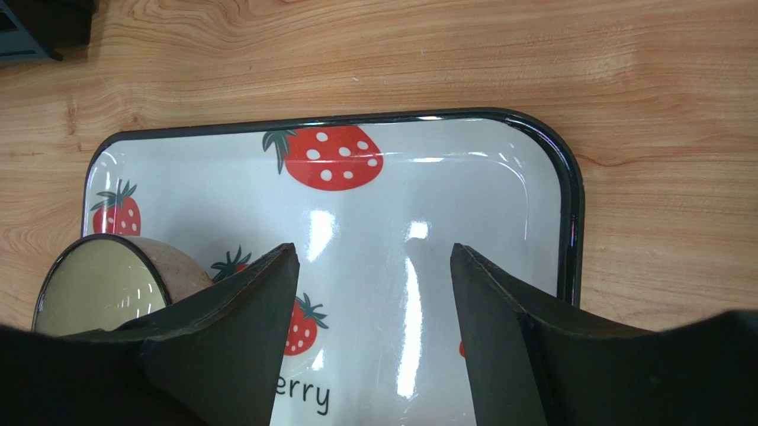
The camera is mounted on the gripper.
> Would you say the bowl at (x=98, y=284) is left or right of the gripper?
It's left for the bowl at (x=98, y=284).
> How far does the arm still need to advance before the fingertips are even with the bowl at (x=98, y=284)?
Roughly 0.036 m ahead of the tips.
